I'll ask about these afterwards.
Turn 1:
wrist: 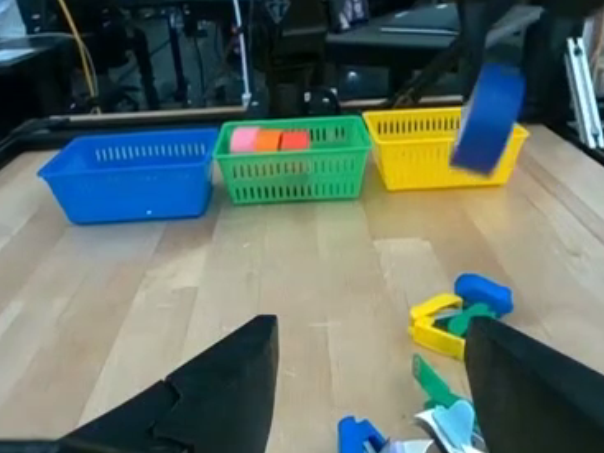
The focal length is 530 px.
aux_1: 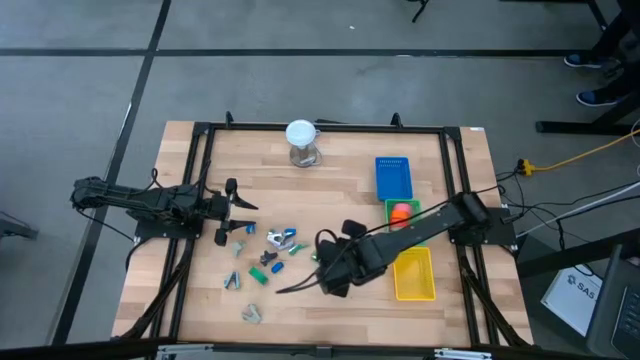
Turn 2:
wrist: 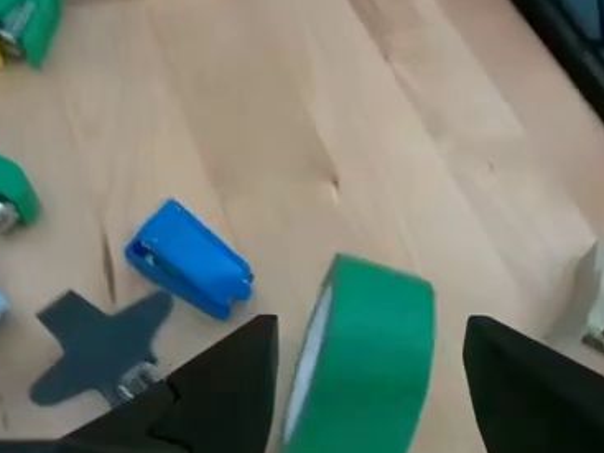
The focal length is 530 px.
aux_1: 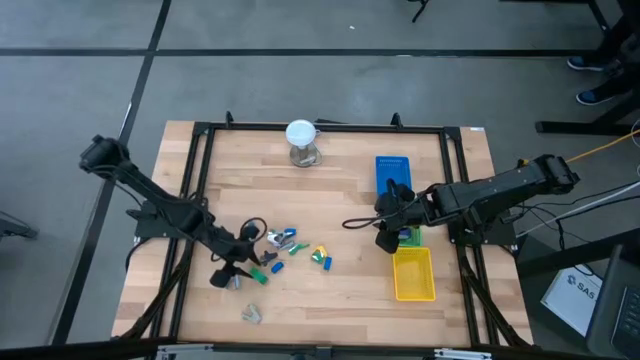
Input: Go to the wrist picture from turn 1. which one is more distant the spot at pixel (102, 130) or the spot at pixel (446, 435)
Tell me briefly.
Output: That would be the spot at pixel (102, 130).
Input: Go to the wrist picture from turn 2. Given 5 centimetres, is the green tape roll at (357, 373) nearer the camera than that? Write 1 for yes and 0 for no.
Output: 0
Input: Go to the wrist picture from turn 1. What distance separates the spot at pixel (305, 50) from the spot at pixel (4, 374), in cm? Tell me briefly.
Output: roughly 49.3 centimetres
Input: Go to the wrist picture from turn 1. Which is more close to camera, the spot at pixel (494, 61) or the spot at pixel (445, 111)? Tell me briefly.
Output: I'd say the spot at pixel (494, 61).
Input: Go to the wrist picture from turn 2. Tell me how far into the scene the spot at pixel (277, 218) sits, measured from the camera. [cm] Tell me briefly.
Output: It's roughly 18.6 centimetres from the lens.
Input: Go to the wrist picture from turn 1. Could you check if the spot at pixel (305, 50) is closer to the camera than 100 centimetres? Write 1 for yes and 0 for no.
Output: 1
